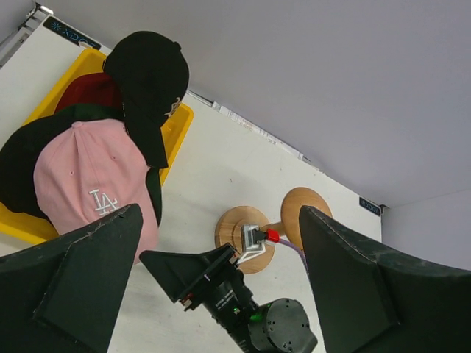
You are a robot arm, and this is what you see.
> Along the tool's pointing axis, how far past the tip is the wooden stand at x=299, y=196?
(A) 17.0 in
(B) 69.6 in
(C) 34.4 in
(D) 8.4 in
(D)
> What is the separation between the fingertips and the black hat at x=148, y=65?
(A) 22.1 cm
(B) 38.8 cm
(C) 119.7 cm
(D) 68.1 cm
(B)
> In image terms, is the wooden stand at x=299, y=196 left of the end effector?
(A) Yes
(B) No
(B)
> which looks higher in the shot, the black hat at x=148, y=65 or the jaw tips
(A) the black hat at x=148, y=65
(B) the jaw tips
(A)
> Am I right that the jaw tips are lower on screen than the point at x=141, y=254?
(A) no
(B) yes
(A)
